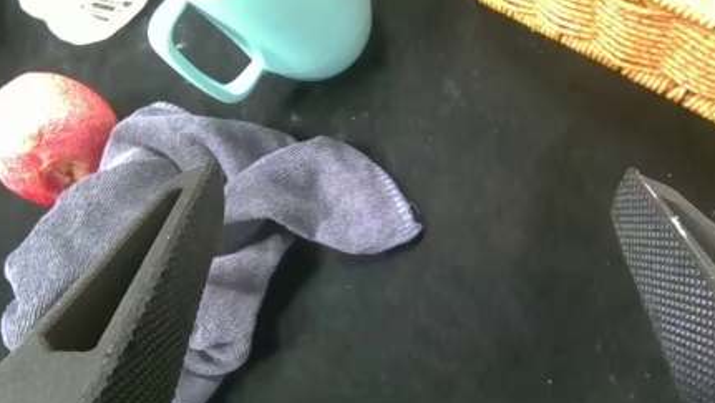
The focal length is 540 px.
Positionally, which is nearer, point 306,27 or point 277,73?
point 306,27

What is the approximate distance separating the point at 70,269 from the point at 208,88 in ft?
0.342

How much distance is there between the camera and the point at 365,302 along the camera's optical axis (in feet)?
0.858

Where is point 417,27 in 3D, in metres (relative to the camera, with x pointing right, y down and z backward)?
(0.032, -0.093, -0.290)

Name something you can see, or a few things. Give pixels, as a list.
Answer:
- grey cloth (233, 223)

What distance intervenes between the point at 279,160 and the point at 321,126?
4.2 centimetres

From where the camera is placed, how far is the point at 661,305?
0.103 meters

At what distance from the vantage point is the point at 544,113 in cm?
25.5

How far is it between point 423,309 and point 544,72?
12.9 cm

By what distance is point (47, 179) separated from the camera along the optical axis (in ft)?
0.966

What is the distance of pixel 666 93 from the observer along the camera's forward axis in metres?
0.238

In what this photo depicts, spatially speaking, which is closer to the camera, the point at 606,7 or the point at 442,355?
the point at 606,7

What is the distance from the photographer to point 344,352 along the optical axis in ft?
0.850

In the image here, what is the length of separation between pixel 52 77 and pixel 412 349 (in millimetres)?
245

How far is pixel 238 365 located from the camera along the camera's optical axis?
0.268 meters

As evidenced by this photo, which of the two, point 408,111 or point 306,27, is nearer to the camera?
point 306,27

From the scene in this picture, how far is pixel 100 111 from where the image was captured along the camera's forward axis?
1.007 ft

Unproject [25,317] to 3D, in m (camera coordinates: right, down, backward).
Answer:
(-0.141, 0.049, -0.231)
